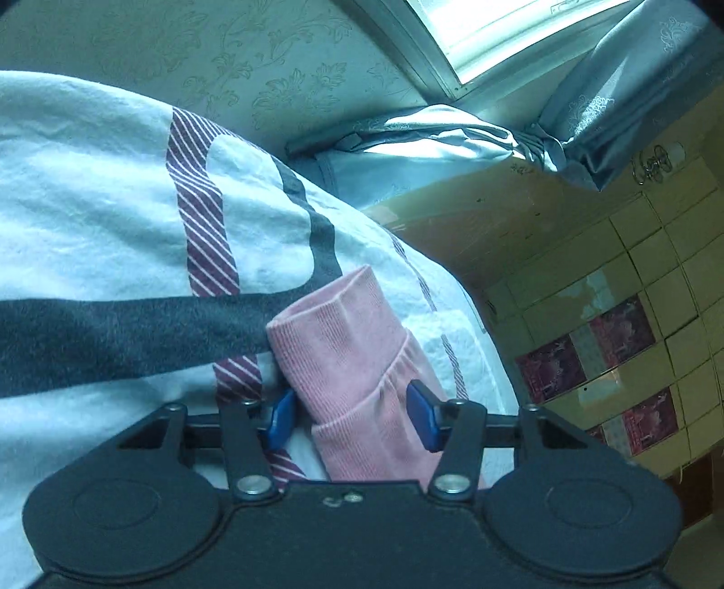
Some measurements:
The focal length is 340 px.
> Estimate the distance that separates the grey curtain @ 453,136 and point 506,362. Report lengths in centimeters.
210 centimeters
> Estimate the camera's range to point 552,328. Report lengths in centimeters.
210 centimeters
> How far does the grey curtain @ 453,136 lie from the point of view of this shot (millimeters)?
536 millimeters
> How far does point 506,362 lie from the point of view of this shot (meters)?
2.27 meters
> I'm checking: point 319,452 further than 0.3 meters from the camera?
no
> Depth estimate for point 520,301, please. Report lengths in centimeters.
223 centimeters
